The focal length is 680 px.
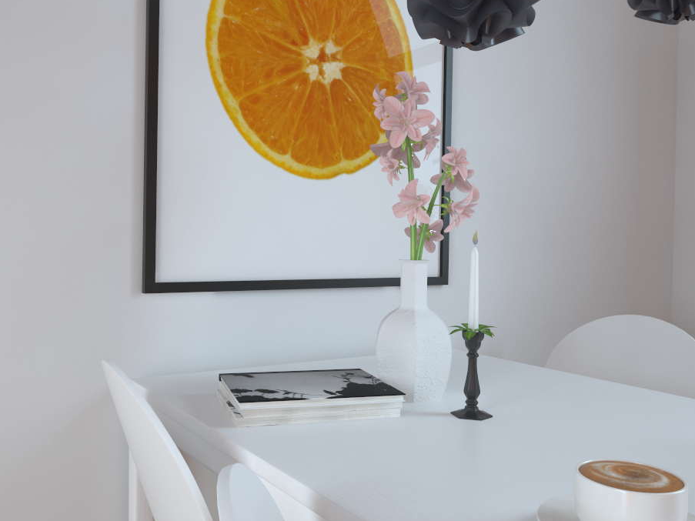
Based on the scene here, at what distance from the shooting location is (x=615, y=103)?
85.7 inches

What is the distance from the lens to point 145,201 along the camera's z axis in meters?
1.31

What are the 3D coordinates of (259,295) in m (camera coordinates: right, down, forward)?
(-0.19, 0.08, 1.48)

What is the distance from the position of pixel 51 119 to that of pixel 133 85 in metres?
0.17

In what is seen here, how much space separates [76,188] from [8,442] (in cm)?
47

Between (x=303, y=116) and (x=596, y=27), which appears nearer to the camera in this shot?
(x=303, y=116)

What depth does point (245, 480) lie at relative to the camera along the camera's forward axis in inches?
22.9

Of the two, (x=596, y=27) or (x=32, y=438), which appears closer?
(x=32, y=438)

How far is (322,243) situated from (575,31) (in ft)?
3.59

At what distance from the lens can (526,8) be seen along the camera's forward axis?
2.74 feet

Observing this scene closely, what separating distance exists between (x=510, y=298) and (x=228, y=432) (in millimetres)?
1166

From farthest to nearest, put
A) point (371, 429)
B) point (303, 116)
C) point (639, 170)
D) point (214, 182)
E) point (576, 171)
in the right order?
point (639, 170) > point (576, 171) > point (303, 116) > point (214, 182) > point (371, 429)

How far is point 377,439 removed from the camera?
37.4 inches

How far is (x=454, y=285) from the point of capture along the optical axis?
1810mm

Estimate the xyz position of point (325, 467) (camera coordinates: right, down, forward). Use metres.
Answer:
(-0.03, 0.25, 0.82)

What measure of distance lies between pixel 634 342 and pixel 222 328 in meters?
1.01

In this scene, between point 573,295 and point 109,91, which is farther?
point 573,295

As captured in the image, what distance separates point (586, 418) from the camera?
3.61 ft

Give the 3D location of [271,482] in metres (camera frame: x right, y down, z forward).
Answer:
(-0.09, 0.27, 0.83)

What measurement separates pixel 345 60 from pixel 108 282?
2.42 feet

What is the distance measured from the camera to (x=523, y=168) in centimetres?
195

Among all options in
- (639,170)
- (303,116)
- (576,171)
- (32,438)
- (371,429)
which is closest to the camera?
(371,429)

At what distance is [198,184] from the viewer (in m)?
1.38
